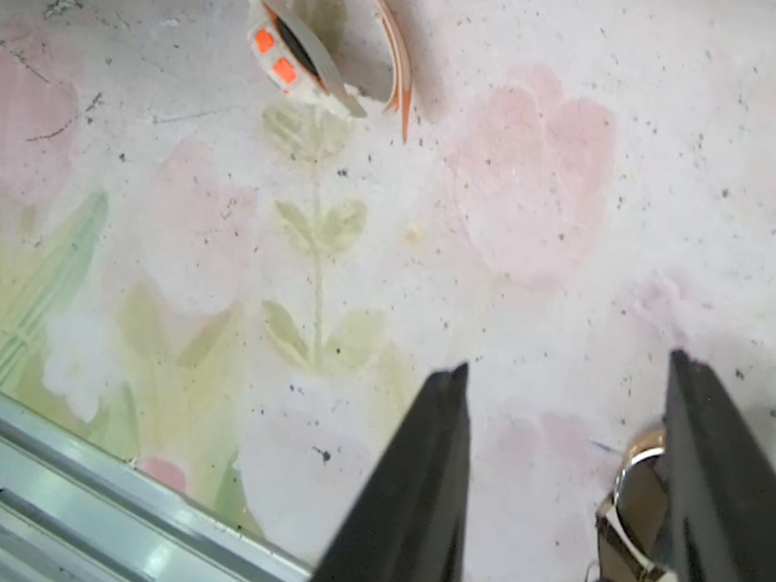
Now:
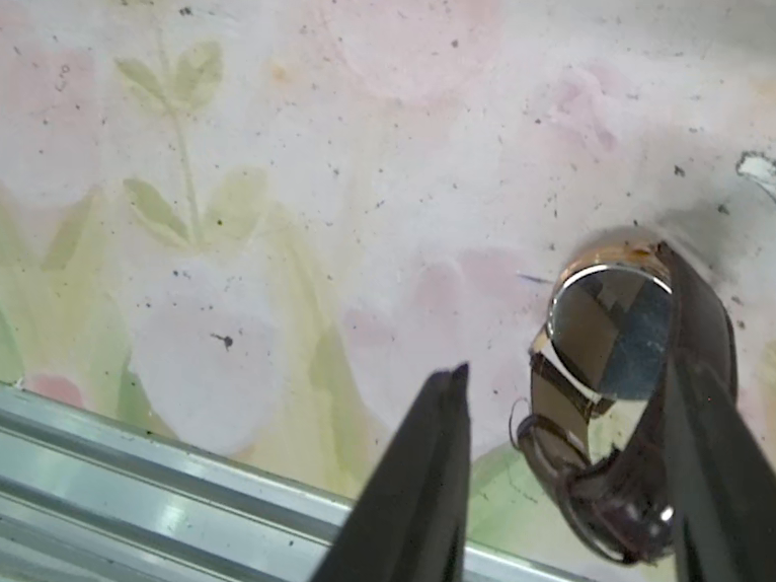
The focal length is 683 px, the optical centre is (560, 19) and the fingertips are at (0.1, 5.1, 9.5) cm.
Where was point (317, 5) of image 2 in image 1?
[452, 186]
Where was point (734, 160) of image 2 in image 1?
out of view
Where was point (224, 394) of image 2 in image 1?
[313, 503]
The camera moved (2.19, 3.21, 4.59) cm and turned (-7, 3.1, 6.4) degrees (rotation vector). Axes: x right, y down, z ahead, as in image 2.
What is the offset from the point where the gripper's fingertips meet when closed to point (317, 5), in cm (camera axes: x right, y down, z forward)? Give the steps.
In image 1: (452, 186)
Lens distortion: small
With the camera's turn undone = (452, 186) rotated by (7, -3.1, -6.4) degrees = (431, 114)
Shift in x = 431 - 317 = 114 px
Pixels from centre = 431 - 560 = -129 px
Depth = (focal length * move right - pixels from centre * move ahead) / shift = (683 * 2.19 - (-129) * 4.59) / 114 = (1495.77 - (-592.11)) / 114 = 2087.88 / 114 = 18.3 cm
Right of the camera = (x - centre x) * depth / focal length = (317 - 560) * 18.3 / 683 = -6.5 cm
Down from the camera = (y - centre y) * depth / focal length = (5 - 19) * 18.3 / 683 = -0.4 cm
From the fingertips = (right, down, depth) - fingertips = (-6.5, -0.4, 18.3) - (0.1, 5.1, 9.5) = (-6.6, -5.5, 8.8) cm
Between the fingers? no
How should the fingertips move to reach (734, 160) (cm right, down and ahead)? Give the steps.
In image 1: out of view, so can't triangulate
Depth by eye ≈ 16.9 cm
Right of the camera ≈ 4.3 cm
Down from the camera ≈ 3.3 cm
From the fingertips = (right, down, depth) - fingertips = (4.3, 3.3, 16.9) - (0.1, 5.1, 9.5) = (4.2, -1.8, 7.4) cm
Between the fingers? no
